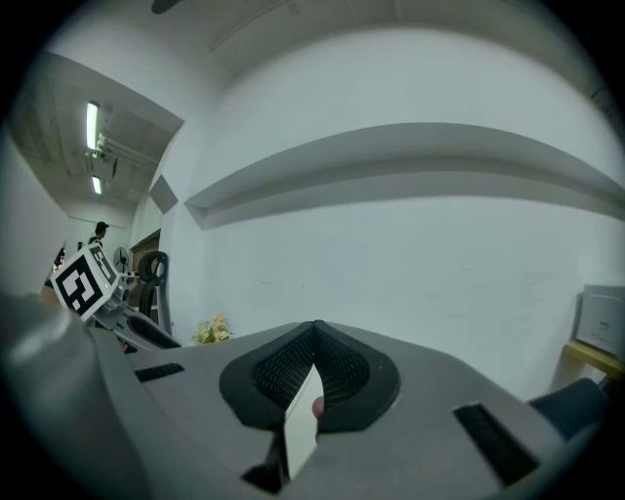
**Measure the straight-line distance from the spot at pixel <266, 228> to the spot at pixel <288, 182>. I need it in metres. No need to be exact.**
approx. 0.21m

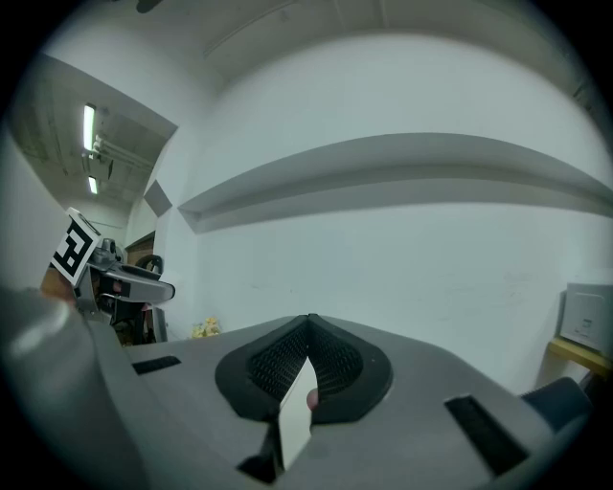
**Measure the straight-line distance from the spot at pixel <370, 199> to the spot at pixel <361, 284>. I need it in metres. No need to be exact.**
approx. 0.28m

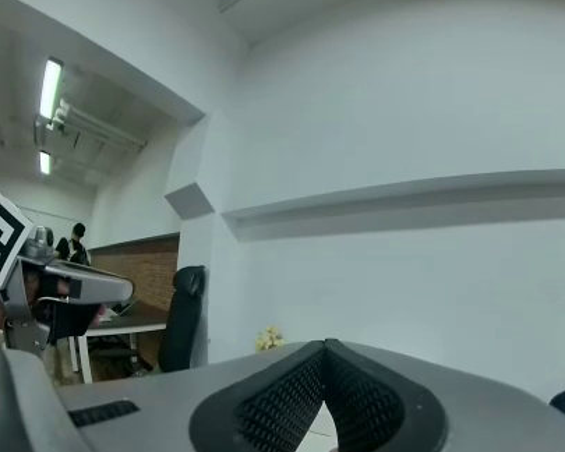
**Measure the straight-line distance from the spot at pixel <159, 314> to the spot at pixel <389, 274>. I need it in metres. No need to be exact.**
approx. 1.88m

